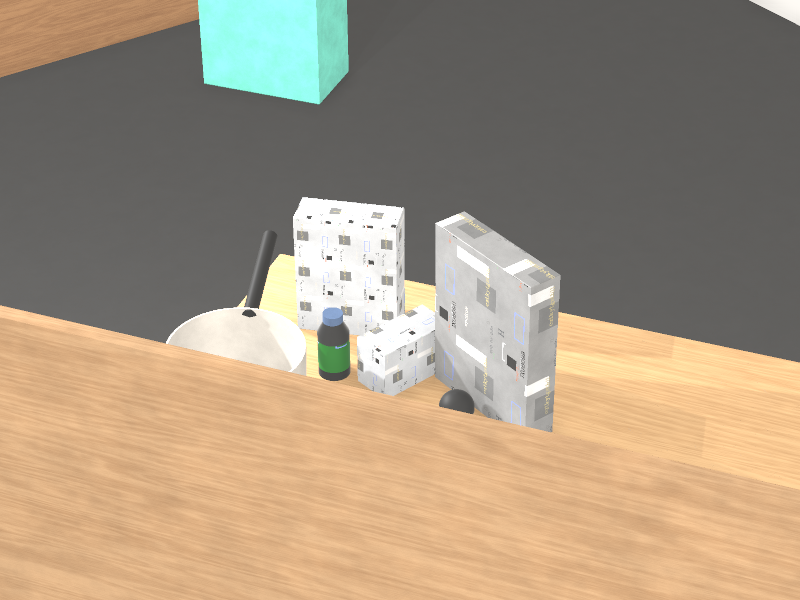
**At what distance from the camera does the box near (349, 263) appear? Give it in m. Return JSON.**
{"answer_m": 2.72}

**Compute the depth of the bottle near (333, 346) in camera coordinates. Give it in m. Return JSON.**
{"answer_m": 2.66}

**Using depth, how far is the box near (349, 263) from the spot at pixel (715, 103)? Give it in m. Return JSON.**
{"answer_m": 2.81}

